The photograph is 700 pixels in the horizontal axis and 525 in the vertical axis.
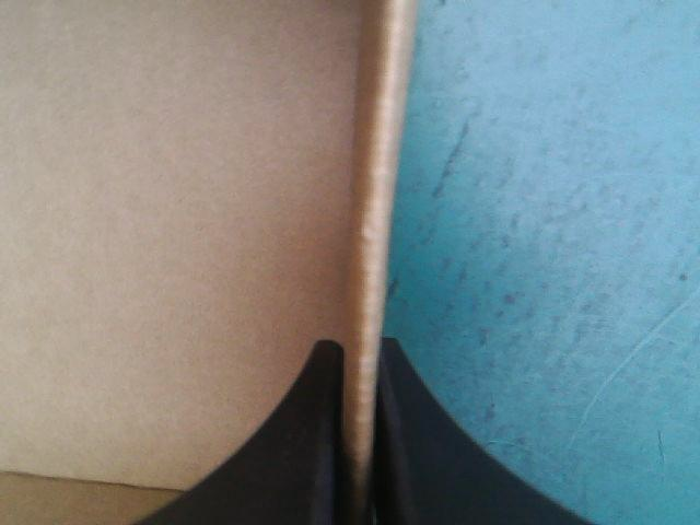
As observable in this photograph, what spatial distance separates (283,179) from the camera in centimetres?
16.5

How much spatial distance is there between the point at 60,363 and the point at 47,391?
0.011 m

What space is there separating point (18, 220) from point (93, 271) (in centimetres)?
2.9

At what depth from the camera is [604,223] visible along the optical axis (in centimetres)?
16.6

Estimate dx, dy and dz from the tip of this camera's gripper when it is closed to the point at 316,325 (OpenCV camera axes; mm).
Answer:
(-12, -4, 51)

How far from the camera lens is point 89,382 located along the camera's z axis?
0.600ft

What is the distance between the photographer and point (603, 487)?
0.178 metres

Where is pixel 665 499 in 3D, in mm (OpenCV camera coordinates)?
(102, 85, 176)

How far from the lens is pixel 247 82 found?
0.528ft

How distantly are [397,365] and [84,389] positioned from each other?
129 millimetres

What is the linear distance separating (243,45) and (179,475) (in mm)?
142

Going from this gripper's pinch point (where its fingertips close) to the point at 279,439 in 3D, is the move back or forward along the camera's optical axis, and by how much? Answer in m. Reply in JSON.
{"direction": "back", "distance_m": 0.043}

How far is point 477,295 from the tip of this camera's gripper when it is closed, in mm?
66

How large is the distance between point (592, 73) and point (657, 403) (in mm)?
104

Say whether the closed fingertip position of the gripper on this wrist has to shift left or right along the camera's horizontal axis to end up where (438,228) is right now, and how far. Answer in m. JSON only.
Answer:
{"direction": "right", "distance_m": 0.027}

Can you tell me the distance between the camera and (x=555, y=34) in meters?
0.160

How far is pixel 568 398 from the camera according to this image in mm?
175

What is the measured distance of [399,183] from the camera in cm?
17.2

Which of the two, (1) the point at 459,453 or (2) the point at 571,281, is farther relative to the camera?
(2) the point at 571,281

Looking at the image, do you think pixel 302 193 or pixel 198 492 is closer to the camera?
pixel 198 492

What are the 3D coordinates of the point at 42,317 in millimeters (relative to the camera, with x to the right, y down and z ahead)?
(-101, 27, 180)

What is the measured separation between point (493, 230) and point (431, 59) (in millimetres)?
56

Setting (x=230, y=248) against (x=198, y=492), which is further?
(x=230, y=248)

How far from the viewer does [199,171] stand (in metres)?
0.167

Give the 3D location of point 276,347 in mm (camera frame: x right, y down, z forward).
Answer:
(-24, 36, 175)
